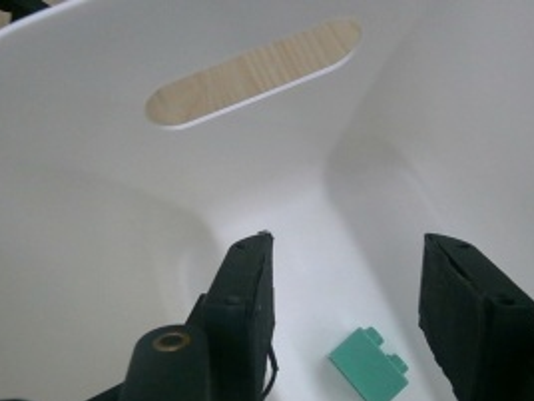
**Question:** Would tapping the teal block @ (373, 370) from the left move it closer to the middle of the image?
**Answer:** no

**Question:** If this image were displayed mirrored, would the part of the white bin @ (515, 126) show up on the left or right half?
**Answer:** left

